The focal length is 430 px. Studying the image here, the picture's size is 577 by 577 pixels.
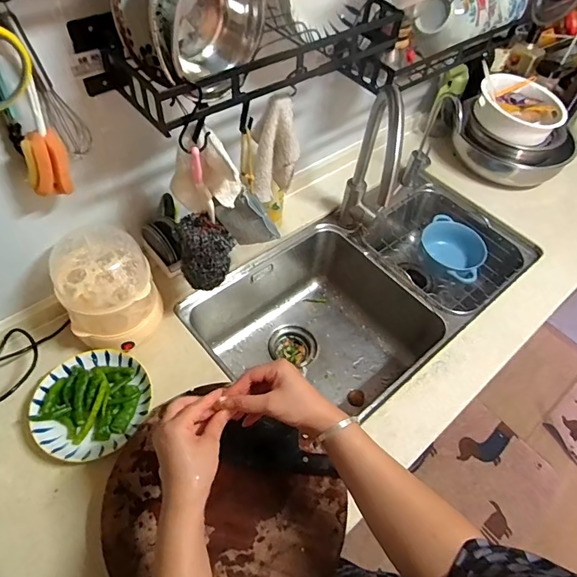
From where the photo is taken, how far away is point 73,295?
0.648 meters

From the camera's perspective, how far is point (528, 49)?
1142mm

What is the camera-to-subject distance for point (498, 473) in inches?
57.25

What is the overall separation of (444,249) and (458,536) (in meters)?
0.711

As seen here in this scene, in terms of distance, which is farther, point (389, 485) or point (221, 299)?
point (221, 299)

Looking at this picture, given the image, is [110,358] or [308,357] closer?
[110,358]

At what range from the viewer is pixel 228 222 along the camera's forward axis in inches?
29.26

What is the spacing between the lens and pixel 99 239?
0.637m

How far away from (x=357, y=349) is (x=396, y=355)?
0.089 meters

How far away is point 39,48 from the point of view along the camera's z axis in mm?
496

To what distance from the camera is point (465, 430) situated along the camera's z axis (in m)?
1.541

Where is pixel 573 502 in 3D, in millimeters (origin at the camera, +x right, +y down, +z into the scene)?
(935, 701, 1421)

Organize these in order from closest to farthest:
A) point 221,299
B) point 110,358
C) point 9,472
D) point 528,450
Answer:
point 9,472 → point 110,358 → point 221,299 → point 528,450

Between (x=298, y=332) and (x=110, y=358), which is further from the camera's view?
(x=298, y=332)

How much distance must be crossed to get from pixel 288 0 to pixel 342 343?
0.688 m

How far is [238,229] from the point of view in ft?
2.457

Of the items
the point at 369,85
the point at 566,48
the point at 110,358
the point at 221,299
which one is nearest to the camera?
the point at 110,358

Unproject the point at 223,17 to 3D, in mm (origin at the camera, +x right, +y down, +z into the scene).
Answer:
(-80, -335, 535)

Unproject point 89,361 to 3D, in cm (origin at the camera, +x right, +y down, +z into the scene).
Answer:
(-32.4, 11.9, 70.6)

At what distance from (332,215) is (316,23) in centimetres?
41.0

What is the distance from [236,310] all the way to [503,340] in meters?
0.548

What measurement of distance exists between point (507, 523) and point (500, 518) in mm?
24

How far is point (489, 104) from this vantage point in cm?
100.9
